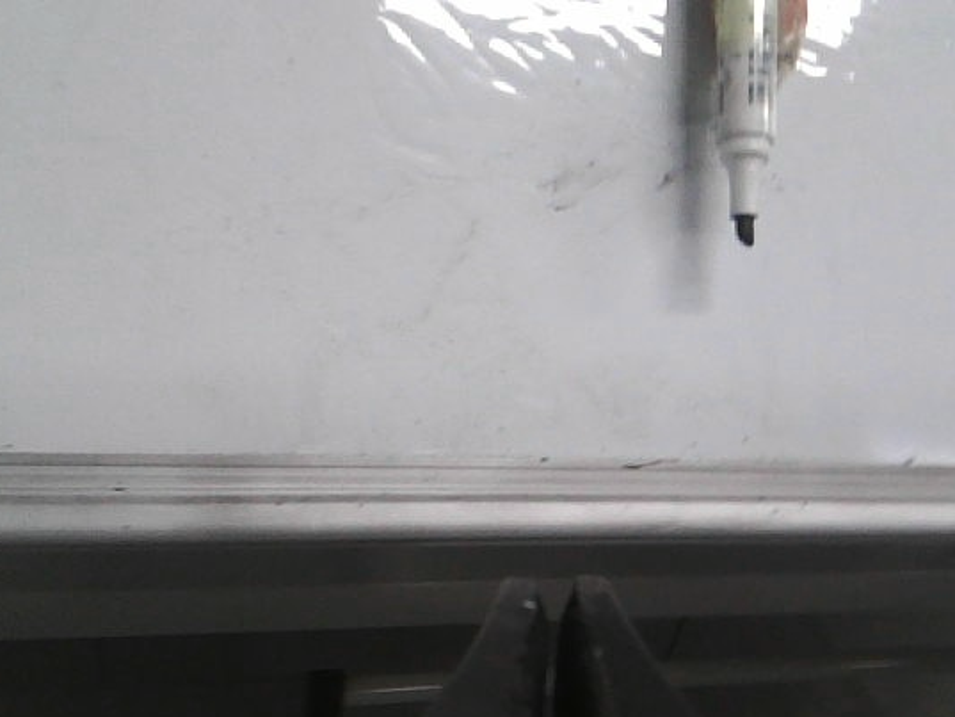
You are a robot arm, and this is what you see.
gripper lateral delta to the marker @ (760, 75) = Right 0.055 m
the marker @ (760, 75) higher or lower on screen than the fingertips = Higher
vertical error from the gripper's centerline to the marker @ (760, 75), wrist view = Up 0.068 m
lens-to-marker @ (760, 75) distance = 0.227 m
